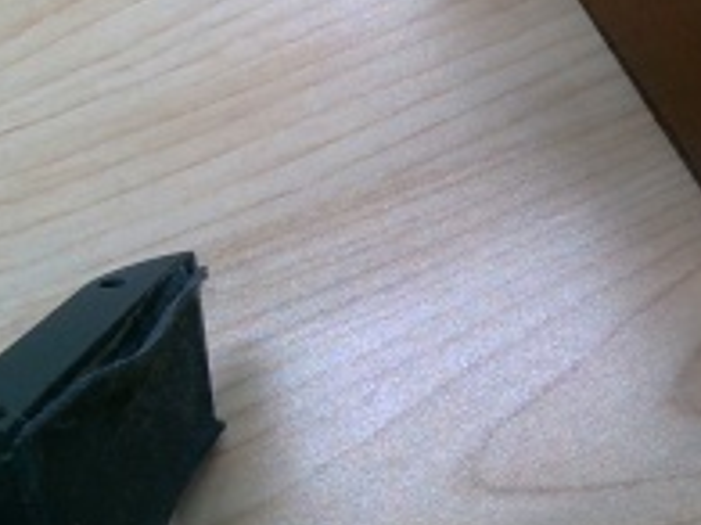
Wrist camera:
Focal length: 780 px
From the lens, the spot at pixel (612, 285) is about 10 centimeters away.
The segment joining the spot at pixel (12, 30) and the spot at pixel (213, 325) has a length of 7 centimeters.
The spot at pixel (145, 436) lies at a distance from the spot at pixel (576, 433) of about 5 centimeters.
